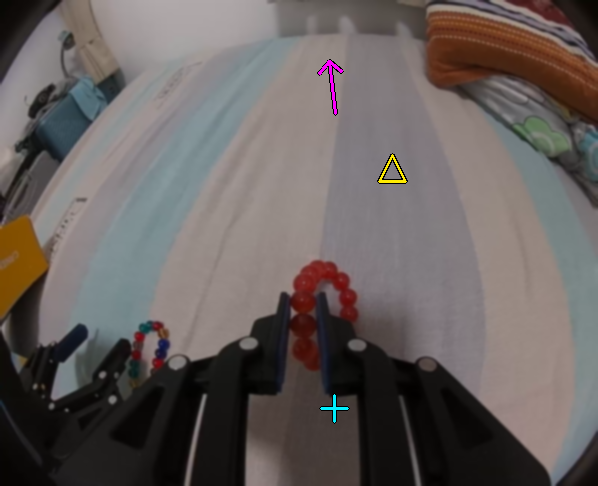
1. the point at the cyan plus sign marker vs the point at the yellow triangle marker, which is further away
The point at the yellow triangle marker
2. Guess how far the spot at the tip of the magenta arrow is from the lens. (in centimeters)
41.7 cm
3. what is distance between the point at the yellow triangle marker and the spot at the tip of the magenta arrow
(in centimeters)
39.2 cm
